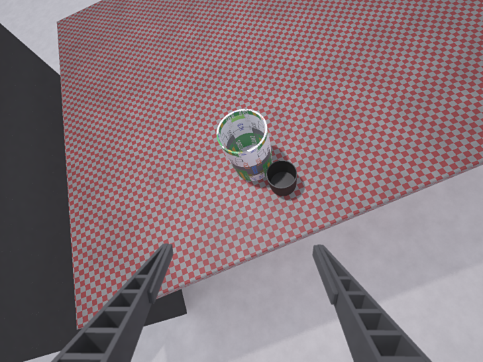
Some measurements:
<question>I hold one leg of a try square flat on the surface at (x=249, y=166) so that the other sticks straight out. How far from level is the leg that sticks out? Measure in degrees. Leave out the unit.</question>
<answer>1</answer>
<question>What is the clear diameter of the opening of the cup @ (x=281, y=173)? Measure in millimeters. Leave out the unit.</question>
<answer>45</answer>
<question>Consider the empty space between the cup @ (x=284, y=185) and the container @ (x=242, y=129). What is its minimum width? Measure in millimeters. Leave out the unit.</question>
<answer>7</answer>
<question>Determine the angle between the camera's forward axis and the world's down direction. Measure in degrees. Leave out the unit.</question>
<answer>25</answer>
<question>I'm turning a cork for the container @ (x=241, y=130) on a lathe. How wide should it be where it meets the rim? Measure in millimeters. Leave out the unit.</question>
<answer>69</answer>
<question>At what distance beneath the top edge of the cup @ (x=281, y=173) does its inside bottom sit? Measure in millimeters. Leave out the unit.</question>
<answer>41</answer>
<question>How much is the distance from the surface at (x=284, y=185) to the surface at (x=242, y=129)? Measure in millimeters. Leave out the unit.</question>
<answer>117</answer>
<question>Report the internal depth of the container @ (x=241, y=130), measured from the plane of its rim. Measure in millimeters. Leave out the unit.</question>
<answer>100</answer>
